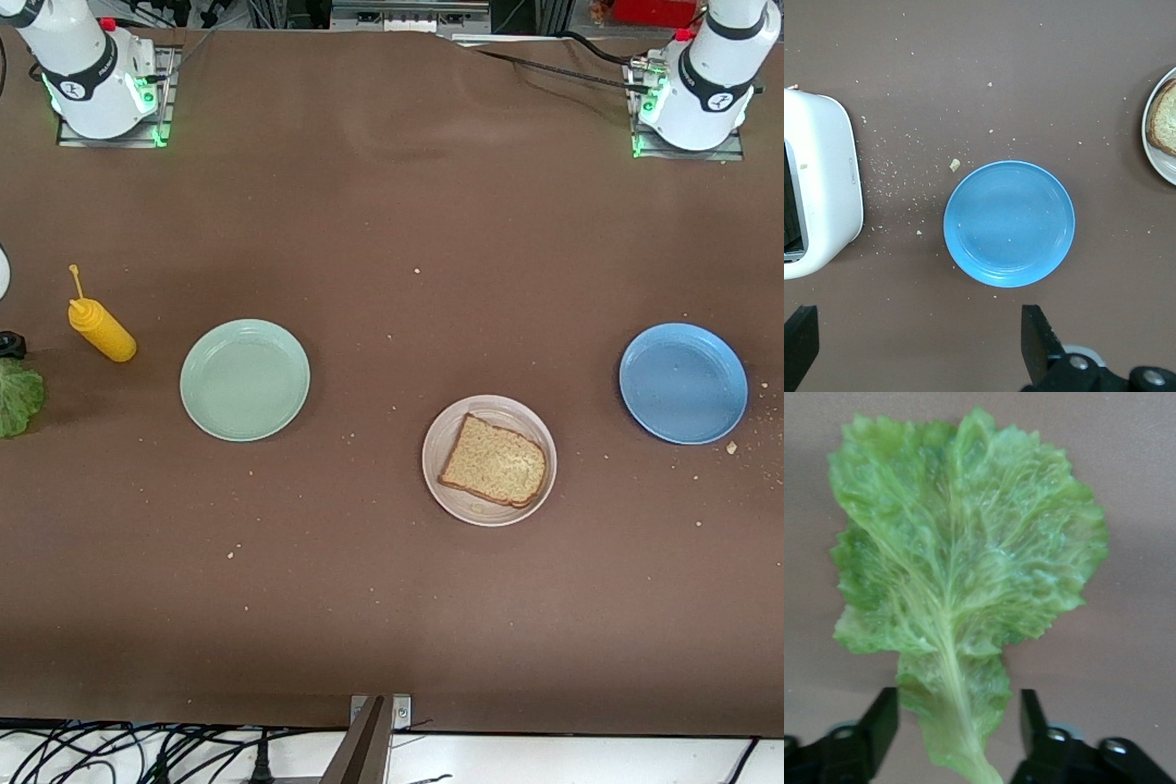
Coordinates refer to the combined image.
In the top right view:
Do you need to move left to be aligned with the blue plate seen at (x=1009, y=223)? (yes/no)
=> No
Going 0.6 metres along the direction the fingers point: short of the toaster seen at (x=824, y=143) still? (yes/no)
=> No
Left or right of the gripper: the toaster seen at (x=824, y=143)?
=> Looks like left.
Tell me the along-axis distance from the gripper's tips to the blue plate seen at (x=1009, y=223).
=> Close to 377 millimetres.
